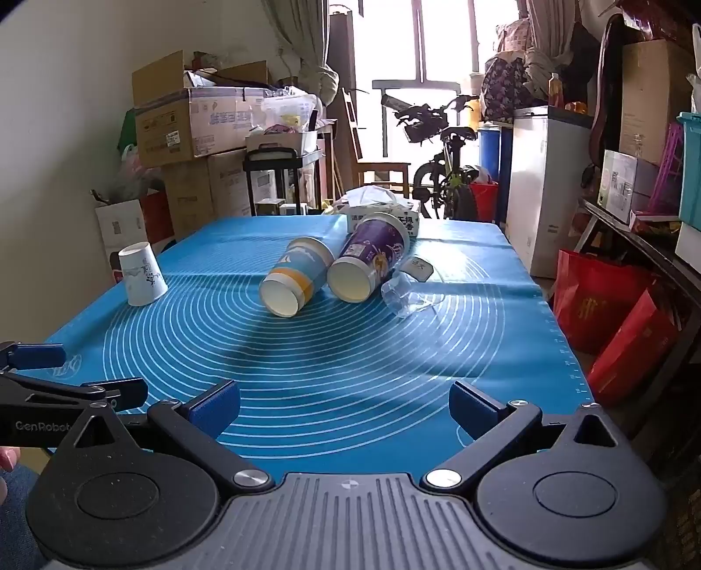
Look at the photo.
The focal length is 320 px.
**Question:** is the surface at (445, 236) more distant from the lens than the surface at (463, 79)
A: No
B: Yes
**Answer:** A

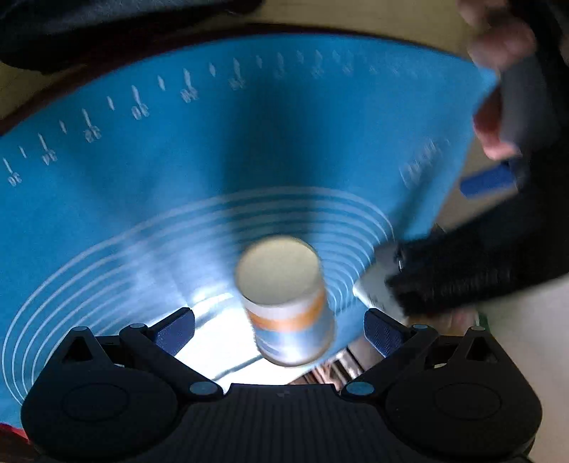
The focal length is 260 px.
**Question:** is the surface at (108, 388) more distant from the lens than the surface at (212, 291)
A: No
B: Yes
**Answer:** A

